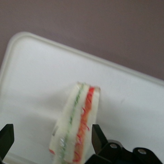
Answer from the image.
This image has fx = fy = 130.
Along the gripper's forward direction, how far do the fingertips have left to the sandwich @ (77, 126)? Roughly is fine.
Looks like 6 cm.
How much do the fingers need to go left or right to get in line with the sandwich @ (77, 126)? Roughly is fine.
4 cm right to line up with the sandwich @ (77, 126).
